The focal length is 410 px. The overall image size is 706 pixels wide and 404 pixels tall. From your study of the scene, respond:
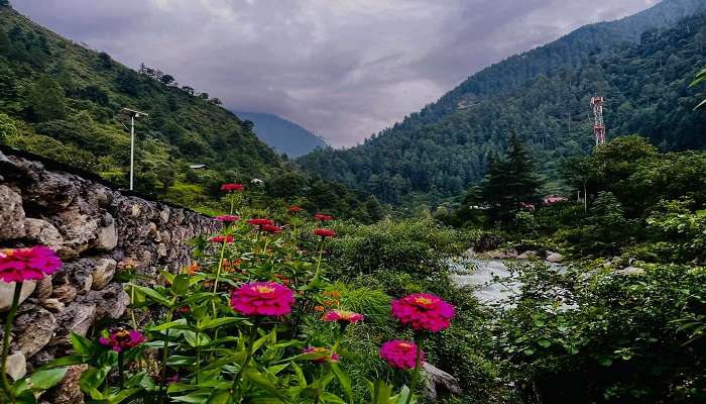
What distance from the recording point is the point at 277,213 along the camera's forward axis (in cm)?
1440

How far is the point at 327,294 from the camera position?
4176 mm

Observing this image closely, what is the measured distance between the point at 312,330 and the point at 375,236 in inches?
213

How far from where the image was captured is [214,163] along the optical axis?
4841 centimetres

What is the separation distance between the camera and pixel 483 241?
23.5 m

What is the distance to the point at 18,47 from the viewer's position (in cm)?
4747

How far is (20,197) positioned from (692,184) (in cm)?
1771

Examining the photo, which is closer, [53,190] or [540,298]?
[53,190]

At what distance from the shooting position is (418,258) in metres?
7.68

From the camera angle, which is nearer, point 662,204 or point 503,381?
point 503,381

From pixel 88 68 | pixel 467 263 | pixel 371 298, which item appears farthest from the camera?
pixel 88 68

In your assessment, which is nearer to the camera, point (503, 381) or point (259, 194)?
point (503, 381)

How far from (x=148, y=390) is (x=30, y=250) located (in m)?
0.75

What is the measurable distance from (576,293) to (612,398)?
115 centimetres

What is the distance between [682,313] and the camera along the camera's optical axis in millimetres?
2701

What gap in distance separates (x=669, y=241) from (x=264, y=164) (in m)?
59.8

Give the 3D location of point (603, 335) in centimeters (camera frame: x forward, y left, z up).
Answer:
(320, -197, -105)

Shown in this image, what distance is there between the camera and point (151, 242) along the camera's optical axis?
331 centimetres

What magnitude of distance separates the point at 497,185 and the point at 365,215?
12.0 metres

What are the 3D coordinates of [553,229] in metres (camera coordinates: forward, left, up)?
(22.06, -10.88, -1.51)

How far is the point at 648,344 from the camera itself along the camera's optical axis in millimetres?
2945

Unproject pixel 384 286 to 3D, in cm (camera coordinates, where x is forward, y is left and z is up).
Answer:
(630, -49, -131)

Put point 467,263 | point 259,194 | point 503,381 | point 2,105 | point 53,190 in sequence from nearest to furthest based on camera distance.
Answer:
1. point 53,190
2. point 503,381
3. point 467,263
4. point 259,194
5. point 2,105
